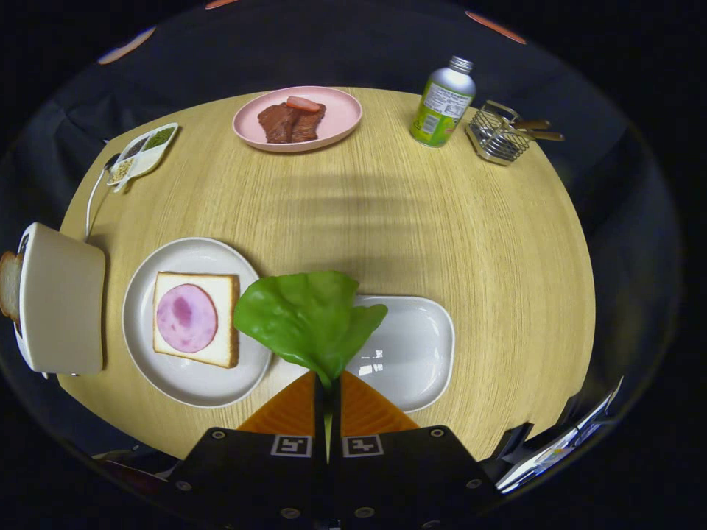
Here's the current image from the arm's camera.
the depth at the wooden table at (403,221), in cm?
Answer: Maybe 28.5 centimetres.
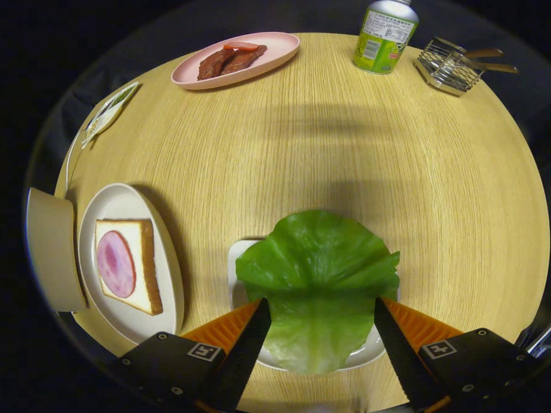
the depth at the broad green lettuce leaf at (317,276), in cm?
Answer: Maybe 13.2 centimetres.
